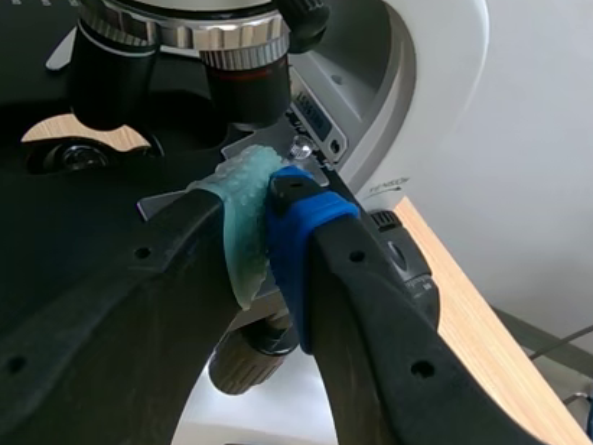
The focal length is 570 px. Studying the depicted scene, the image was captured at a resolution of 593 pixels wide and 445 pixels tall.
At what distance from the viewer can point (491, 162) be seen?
1.195 meters

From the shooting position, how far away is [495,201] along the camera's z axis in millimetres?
1261

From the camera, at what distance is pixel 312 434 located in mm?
307

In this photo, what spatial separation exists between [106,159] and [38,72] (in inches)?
1.34

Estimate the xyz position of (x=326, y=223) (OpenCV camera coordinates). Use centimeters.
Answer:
(0.6, 0.0, 10.6)

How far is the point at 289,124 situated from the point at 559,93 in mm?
1018

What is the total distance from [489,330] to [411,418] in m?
0.445

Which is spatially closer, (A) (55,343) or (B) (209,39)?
(A) (55,343)

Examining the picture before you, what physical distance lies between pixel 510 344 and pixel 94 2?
442 mm

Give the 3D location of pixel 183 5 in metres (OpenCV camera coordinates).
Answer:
(-0.025, -0.048, 0.121)

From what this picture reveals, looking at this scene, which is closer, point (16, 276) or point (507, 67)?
point (16, 276)

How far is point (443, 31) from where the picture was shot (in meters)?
0.166

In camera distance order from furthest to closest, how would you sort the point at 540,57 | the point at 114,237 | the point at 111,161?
the point at 540,57 → the point at 111,161 → the point at 114,237

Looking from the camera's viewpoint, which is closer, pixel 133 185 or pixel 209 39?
pixel 209 39

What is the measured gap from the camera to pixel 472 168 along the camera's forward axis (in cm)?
120.8

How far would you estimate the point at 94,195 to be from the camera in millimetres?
160

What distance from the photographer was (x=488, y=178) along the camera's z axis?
48.10 inches

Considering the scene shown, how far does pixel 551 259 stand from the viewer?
4.374 feet

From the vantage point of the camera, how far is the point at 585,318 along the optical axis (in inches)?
55.52

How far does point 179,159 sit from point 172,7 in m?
0.066

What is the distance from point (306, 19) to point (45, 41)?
127mm

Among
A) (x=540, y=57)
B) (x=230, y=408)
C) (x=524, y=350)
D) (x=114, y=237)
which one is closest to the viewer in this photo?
(x=114, y=237)

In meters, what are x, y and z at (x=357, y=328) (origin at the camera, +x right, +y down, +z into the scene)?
(0.008, 0.014, 0.077)
